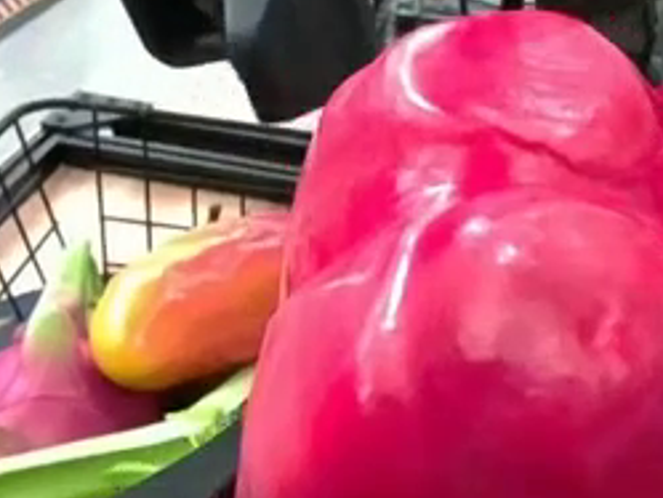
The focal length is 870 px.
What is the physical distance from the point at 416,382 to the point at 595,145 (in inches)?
1.03

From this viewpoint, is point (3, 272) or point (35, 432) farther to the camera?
point (3, 272)

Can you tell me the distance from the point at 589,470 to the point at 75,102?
0.64 meters

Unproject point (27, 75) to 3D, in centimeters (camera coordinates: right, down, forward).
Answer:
(-88.7, -50.8, 277.7)

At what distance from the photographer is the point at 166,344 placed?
13.70 inches

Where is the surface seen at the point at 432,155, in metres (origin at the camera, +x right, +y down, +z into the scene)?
(0.009, -0.008, 0.074)

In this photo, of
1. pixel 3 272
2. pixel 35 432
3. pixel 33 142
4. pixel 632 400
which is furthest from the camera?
pixel 33 142

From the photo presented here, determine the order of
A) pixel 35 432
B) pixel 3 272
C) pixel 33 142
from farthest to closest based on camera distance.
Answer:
pixel 33 142, pixel 3 272, pixel 35 432

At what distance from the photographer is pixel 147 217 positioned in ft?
1.97

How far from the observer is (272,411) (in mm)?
72

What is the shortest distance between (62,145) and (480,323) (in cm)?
62.6

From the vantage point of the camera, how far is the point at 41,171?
626mm

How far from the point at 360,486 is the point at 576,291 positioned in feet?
0.07

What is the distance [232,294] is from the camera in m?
0.36

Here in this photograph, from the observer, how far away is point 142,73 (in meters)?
2.83

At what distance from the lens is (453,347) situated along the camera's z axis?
2.40 inches

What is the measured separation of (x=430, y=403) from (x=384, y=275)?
0.036 ft

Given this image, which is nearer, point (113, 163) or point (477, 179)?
point (477, 179)

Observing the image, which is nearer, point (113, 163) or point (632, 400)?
point (632, 400)

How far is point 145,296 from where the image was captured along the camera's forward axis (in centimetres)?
35.3

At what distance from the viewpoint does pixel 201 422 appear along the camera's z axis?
303 mm

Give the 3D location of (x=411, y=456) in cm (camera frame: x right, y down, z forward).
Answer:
(0.6, 1.5, 6.2)
